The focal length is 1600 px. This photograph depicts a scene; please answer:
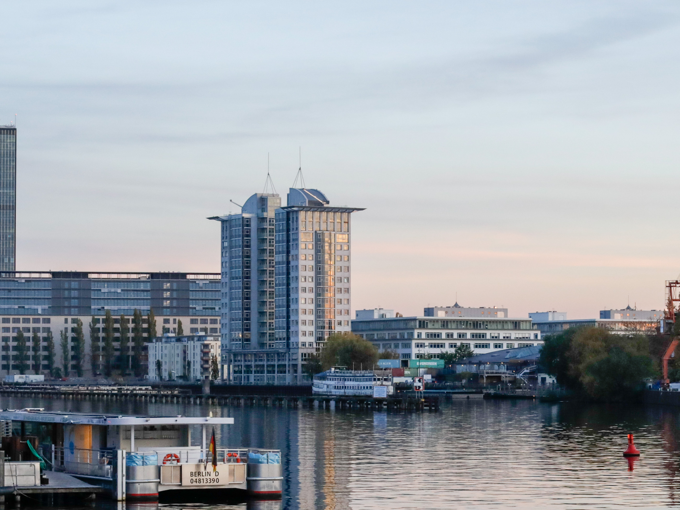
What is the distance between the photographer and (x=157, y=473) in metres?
70.9

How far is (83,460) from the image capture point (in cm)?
7650

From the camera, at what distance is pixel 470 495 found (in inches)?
2957

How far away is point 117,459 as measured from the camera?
70.9m

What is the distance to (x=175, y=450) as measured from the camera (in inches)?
2897

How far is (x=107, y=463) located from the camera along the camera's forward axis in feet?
243

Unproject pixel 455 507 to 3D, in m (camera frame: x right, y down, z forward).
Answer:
(4.98, 10.93, 69.21)

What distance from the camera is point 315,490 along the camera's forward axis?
79.6 m

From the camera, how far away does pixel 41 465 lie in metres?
70.6

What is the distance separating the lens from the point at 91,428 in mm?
77694
